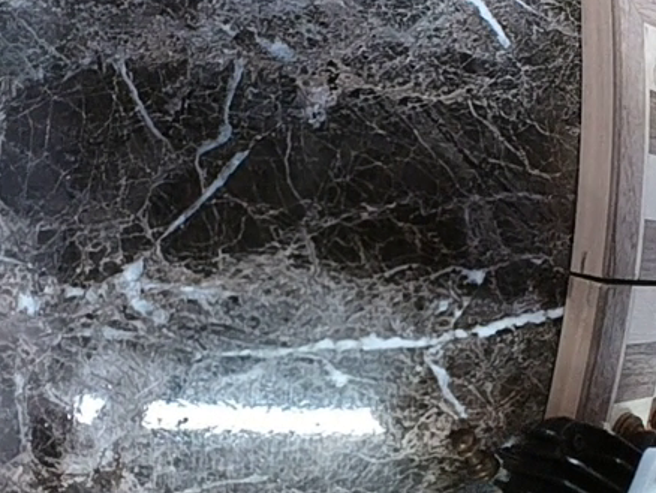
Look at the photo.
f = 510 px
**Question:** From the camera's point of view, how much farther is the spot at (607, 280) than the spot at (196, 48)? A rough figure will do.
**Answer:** Taking the spot at (196, 48) as the reference, the spot at (607, 280) is farther away by 3 centimeters.

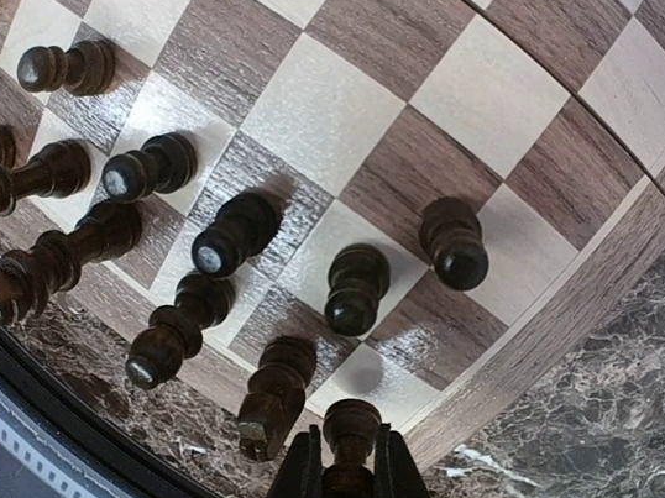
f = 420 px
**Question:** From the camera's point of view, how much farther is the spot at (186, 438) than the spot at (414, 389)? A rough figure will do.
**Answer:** Taking the spot at (414, 389) as the reference, the spot at (186, 438) is farther away by 6 centimeters.

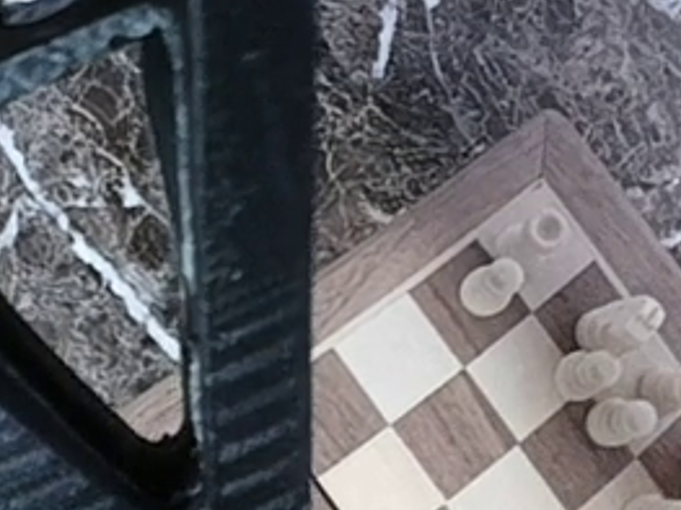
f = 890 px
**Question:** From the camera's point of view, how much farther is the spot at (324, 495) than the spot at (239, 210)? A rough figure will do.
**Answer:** Taking the spot at (239, 210) as the reference, the spot at (324, 495) is farther away by 20 centimeters.

